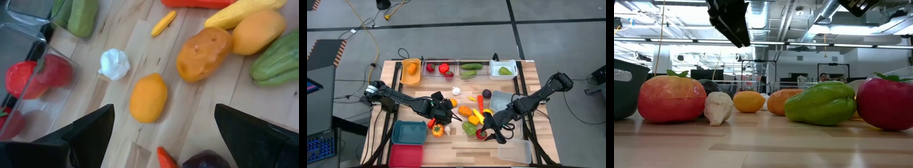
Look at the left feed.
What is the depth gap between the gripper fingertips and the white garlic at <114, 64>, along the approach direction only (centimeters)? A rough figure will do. 17 cm
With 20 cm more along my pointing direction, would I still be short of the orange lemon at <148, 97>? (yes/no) No
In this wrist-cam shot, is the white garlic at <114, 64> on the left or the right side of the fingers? Left
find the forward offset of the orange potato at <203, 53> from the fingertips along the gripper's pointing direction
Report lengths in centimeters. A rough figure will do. 12 cm
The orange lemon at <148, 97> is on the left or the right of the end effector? Left
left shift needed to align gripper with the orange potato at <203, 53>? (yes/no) No
